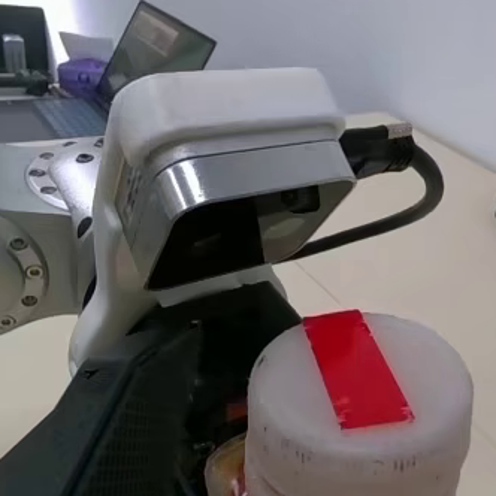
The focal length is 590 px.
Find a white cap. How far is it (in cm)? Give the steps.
Position in the image: (423, 384)
Edge pixels: (248, 432), (469, 442)
Size in pixels = √((469 - 248)² + (442 - 432)²) = 221 px
True size ≈ 3.5 cm
Depth = focal length · true size / size in pixels = 590 · 3.5 / 221 = 9.3 cm
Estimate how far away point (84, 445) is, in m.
0.064
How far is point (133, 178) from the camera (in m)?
0.109
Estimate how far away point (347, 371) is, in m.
0.096
